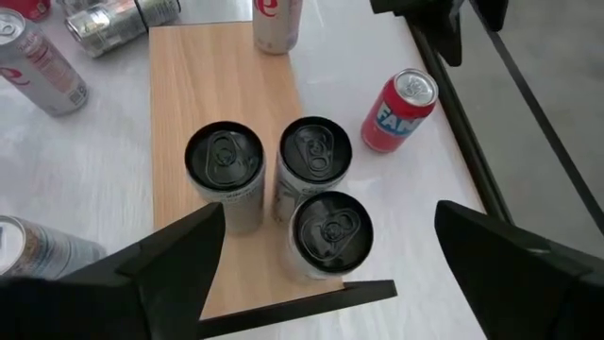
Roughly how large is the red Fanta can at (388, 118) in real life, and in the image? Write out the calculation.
Physical size ≈ 12.3 cm
Opposite edges: (366, 144), (429, 74)
Apparent size = √((429 - 366)² + (144 - 74)²) = 94 px
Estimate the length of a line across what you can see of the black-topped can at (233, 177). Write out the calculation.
Physical size ≈ 5.1 cm
Opposite edges: (190, 177), (263, 177)
Apparent size = 263 - 190 = 73 px
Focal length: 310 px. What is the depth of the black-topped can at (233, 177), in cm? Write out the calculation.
Depth = focal length · physical size / apparent size = 310 · 5.1 / 73 = 21.7 cm
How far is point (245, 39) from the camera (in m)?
0.452
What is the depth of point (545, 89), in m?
1.783
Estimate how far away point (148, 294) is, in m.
0.061
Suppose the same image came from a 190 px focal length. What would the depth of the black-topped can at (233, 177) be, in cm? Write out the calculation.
Depth = focal length · physical size / apparent size = 190 · 5.1 / 73 = 13.3 cm
